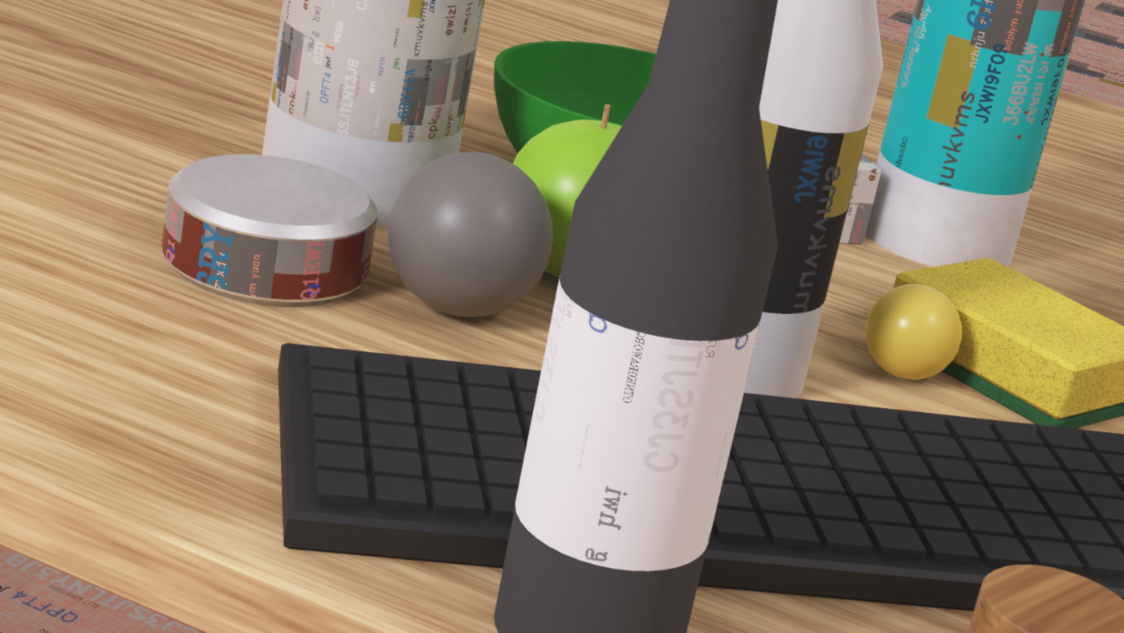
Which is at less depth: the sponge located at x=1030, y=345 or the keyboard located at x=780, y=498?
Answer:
The keyboard
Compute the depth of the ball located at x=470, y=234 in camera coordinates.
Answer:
85.3 cm
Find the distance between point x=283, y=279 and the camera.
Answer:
86.1 cm
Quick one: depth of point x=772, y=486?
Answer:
76.6 cm
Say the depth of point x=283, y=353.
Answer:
80.1 cm
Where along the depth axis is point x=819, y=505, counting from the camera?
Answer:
75.7 cm
